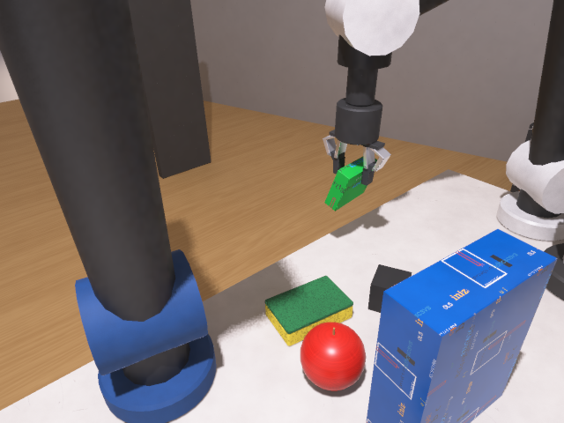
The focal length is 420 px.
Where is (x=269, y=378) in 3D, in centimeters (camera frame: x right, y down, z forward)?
(-1.6, 21.1, 52.7)

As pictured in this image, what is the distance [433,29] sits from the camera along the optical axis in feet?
8.160

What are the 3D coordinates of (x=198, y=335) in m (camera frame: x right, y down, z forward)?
(-0.093, 0.138, 0.465)

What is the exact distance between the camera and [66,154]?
0.288 meters

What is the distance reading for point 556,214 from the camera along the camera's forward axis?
0.754 meters

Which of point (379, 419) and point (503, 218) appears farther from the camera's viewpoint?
point (503, 218)

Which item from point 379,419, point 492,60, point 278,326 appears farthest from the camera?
point 492,60

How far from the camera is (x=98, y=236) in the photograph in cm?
34.0

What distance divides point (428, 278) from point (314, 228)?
165.4 centimetres

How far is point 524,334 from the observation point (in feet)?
1.437

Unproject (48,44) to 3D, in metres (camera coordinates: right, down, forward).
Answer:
(-0.134, -0.096, 0.239)

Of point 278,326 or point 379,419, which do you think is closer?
point 379,419

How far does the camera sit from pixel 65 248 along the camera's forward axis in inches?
76.27

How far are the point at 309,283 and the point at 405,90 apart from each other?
2425mm

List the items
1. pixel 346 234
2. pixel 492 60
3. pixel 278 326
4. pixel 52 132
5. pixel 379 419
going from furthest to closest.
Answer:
pixel 492 60
pixel 346 234
pixel 278 326
pixel 379 419
pixel 52 132

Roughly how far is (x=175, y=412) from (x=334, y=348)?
195mm

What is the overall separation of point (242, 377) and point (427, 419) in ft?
0.775

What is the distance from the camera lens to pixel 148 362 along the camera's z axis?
1.520 ft

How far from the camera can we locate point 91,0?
23.5cm

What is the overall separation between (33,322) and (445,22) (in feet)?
8.427

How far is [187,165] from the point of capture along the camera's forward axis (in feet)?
8.483

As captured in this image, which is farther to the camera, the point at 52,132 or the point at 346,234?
the point at 346,234

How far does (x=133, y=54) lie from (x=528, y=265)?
37.3cm
